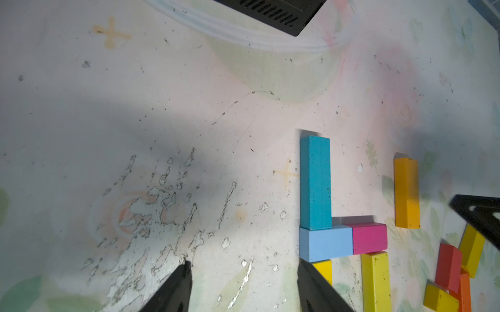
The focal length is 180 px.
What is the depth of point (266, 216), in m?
0.169
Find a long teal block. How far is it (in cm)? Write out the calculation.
Pixel: (315, 145)
Endpoints: (300, 183), (330, 182)
Size in the image = √((330 - 300)² + (183 - 182)²) = 30 px
Physical size ≈ 3.1 cm
Distance = focal length · physical size / size in the image = 180 · 3.1 / 30 = 18.6 cm
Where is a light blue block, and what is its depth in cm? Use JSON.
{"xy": [322, 244], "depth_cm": 17.2}
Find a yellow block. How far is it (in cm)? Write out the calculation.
Pixel: (375, 260)
Endpoints: (362, 283), (389, 281)
Size in the image = √((389 - 362)² + (283 - 281)²) = 27 px
Physical size ≈ 3.2 cm
Distance = focal length · physical size / size in the image = 180 · 3.2 / 27 = 21.3 cm
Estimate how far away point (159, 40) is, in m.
0.146
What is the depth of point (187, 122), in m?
0.149
